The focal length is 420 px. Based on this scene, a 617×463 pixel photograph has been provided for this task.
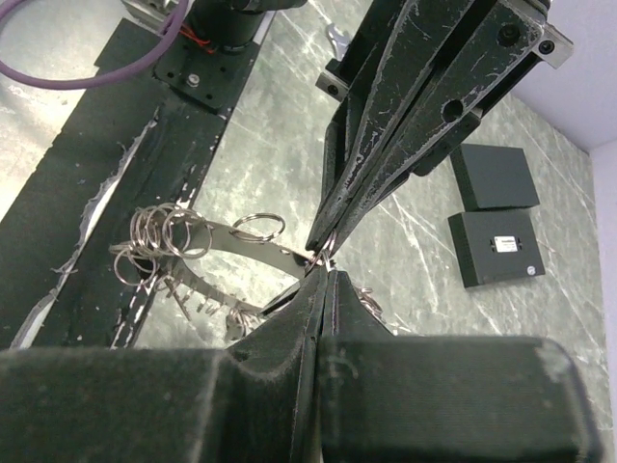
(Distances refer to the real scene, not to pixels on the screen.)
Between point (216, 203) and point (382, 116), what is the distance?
0.908 feet

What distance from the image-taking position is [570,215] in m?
0.728

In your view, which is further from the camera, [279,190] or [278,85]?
[278,85]

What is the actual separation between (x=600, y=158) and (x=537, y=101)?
20.0cm

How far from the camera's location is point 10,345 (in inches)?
12.16

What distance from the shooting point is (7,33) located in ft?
1.212

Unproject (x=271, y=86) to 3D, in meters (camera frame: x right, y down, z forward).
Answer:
(-0.042, -0.167, 0.487)

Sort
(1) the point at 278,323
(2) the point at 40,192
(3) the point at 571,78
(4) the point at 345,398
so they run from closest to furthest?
(4) the point at 345,398 < (1) the point at 278,323 < (2) the point at 40,192 < (3) the point at 571,78

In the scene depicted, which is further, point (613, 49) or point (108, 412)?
point (613, 49)

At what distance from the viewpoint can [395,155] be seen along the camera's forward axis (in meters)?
0.167

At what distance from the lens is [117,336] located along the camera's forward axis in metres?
0.343

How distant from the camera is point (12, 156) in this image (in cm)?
34.4

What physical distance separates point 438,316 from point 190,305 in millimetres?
296

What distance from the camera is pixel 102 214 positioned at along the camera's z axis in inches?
14.25

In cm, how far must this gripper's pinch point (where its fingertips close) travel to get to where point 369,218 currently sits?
36.0

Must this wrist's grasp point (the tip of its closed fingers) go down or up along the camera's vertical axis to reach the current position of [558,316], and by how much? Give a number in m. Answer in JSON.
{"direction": "down", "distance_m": 0.117}

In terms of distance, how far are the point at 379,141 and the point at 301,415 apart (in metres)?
0.125

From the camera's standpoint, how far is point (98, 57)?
15.64 inches

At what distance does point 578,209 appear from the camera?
750 millimetres

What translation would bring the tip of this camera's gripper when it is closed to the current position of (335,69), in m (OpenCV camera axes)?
(0.006, -0.102, 0.068)

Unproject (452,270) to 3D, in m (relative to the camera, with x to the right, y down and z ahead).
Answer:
(0.192, 0.052, 0.542)

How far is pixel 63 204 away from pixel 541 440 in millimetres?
387

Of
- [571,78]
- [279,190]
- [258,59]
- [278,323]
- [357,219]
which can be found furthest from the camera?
[571,78]

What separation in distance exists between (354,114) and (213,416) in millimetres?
178

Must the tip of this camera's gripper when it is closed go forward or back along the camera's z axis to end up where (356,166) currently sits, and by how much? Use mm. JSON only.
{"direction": "forward", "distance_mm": 20}

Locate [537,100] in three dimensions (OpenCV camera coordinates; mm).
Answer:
(452, -258, 783)
